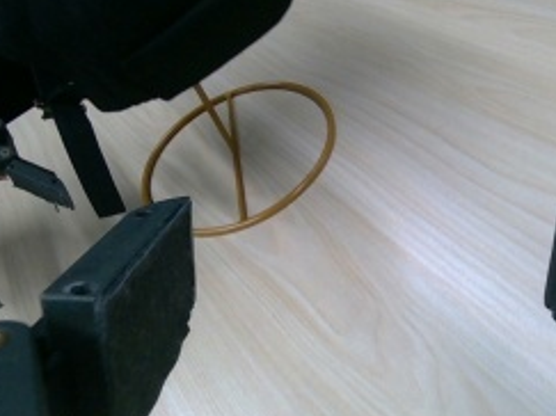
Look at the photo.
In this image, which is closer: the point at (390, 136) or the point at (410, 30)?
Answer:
the point at (390, 136)
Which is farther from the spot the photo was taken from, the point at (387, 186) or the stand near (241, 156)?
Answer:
the stand near (241, 156)
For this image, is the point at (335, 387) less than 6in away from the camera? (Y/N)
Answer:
N
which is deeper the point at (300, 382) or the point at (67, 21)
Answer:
the point at (300, 382)
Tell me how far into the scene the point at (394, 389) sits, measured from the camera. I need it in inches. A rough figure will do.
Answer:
9in
